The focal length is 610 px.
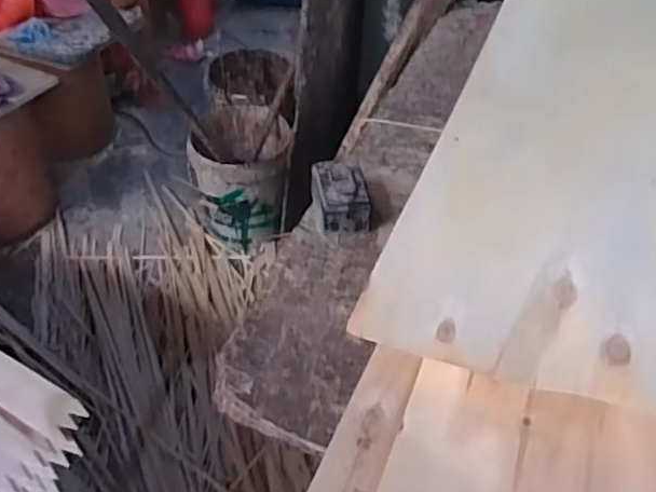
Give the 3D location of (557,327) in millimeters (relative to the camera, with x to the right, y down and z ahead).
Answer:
(237, 82, 639)

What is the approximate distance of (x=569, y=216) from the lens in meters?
0.76

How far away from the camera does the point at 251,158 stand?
197.9cm

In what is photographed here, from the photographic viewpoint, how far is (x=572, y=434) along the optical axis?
1.960 ft

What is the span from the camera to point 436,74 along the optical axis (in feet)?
4.15

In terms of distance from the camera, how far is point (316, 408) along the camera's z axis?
729mm

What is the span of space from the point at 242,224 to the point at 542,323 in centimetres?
136.5

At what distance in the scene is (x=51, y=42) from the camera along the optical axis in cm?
200.9

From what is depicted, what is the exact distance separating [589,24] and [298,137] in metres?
0.83

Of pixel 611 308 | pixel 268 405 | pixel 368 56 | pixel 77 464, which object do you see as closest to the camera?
pixel 611 308

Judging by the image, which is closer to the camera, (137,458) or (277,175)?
(137,458)

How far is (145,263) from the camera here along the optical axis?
6.356 ft

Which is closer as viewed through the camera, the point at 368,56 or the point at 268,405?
the point at 268,405

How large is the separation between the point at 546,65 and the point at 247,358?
28.79 inches

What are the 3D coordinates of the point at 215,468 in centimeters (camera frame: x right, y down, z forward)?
(-26.0, 50.7, 147.2)

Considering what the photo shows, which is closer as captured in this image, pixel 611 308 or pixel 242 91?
pixel 611 308

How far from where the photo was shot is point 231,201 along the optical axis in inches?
72.57

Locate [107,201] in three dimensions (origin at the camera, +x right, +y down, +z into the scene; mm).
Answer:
(-777, -166, 2177)

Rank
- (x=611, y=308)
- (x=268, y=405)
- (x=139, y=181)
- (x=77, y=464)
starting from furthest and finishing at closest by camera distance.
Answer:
(x=139, y=181)
(x=77, y=464)
(x=268, y=405)
(x=611, y=308)

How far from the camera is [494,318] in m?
0.66

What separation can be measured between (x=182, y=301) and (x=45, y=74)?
811 mm

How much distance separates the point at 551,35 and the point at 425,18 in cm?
37.8

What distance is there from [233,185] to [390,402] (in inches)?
49.21
